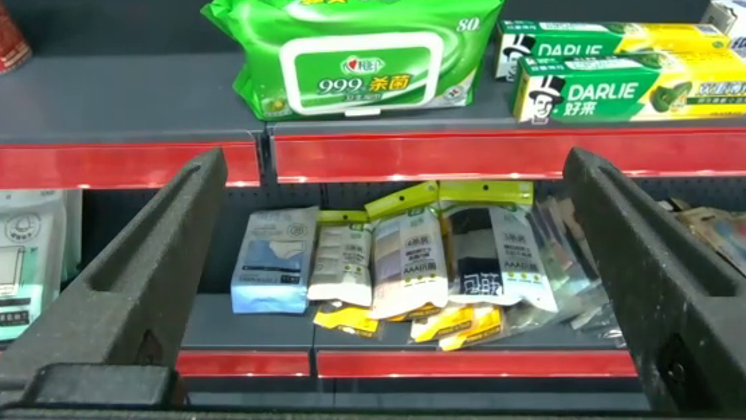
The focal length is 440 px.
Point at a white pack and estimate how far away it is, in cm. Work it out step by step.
Position in the image: (341, 283)
Edge pixels: (314, 258), (369, 258)
Size in pixels = 369 - 314 = 55 px
Physical size ≈ 9.0 cm
Depth = focal length × physical size / size in pixels = 440 × 9.0 / 55 = 72.0 cm
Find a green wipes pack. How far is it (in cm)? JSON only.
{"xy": [362, 43], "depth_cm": 29.3}
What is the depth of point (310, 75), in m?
0.31
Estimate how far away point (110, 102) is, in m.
0.40
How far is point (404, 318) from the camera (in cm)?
66.3
